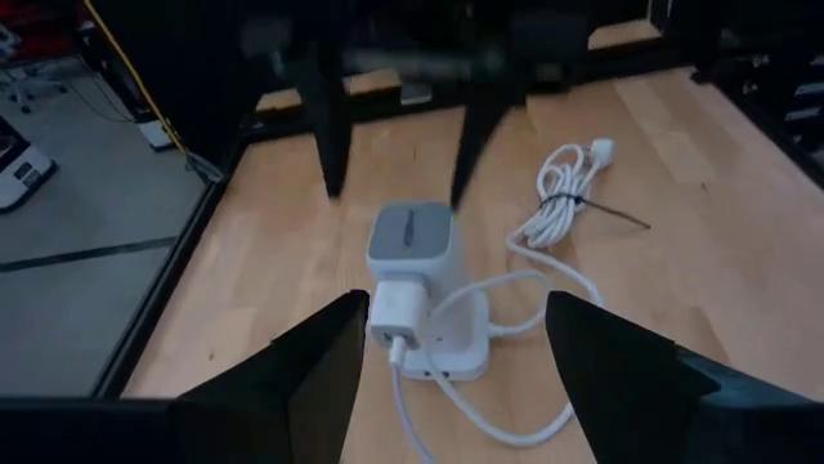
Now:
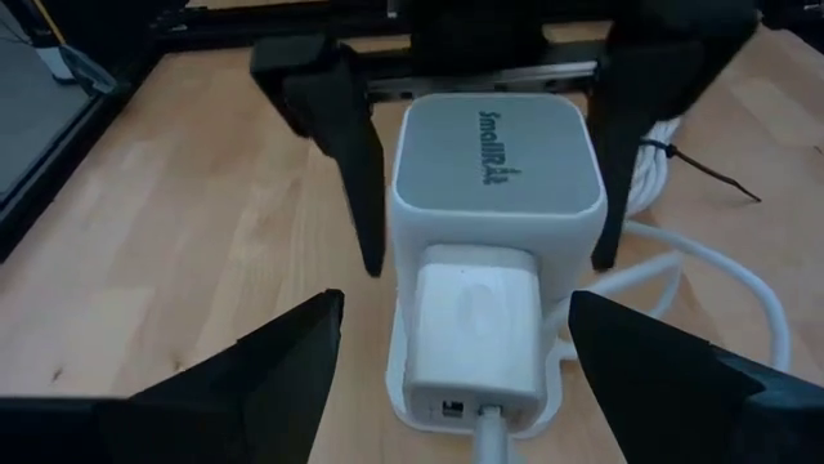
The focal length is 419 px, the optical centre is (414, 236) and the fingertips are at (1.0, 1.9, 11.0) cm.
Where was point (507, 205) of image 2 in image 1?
[411, 255]
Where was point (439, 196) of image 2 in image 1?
[383, 256]
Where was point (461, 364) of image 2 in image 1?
[387, 317]
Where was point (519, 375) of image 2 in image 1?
[408, 320]
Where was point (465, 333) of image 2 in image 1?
[390, 309]
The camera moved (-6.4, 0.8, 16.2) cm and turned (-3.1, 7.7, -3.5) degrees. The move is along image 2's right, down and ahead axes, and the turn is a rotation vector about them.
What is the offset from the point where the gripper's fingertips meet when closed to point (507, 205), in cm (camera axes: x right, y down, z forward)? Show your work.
In image 1: (411, 255)
Lens distortion: small
Without the rotation = (411, 255) rotated by (3.1, -7.7, 3.5) degrees = (354, 230)
Disparity in x = 354 − 507 = -153 px
Pixels from centre = 354 − 414 = -60 px
Depth = (focal length × move right − pixels from centre × move ahead) ÷ disparity = (419 × (-6.4) − (-60) × 16.2) ÷ (-153) = (-2681.6 − (-972)) ÷ (-153) = -1709.6 ÷ (-153) = 11.2 cm
Right of the camera = (x − centre x) × depth ÷ focal length = (507 − 414) × 11.2 ÷ 419 = 2.5 cm
Down from the camera = (y − centre y) × depth ÷ focal length = (205 − 236) × 11.2 ÷ 419 = -0.8 cm
Offset = (right, down, depth) − fingertips = (2.5, -0.8, 11.2) − (1.0, 1.9, 11.0) = (1.5, -2.7, 0.2) cm
If I closed now, would that point be between the fingertips? no
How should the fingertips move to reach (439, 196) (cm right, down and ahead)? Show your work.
In image 1: (383, 256)
Lens distortion: small
Without the rotation = (383, 256) rotated by (3.1, -7.7, 3.5) degrees = (325, 230)
Disparity in x = 325 − 439 = -114 px
Pixels from centre = 325 − 414 = -89 px
Depth = (focal length × move right − pixels from centre × move ahead) ÷ disparity = (419 × (-6.4) − (-89) × 16.2) ÷ (-114) = (-2681.6 − (-1441.8)) ÷ (-114) = -1239.8 ÷ (-114) = 10.9 cm
Right of the camera = (x − centre x) × depth ÷ focal length = (439 − 414) × 10.9 ÷ 419 = 0.7 cm
Down from the camera = (y − centre y) × depth ÷ focal length = (196 − 236) × 10.9 ÷ 419 = -1.0 cm
Offset = (right, down, depth) − fingertips = (0.7, -1.0, 10.9) − (1.0, 1.9, 11.0) = (-0.3, -2.9, -0.1) cm
If I closed now, would that point be between the fingertips? no
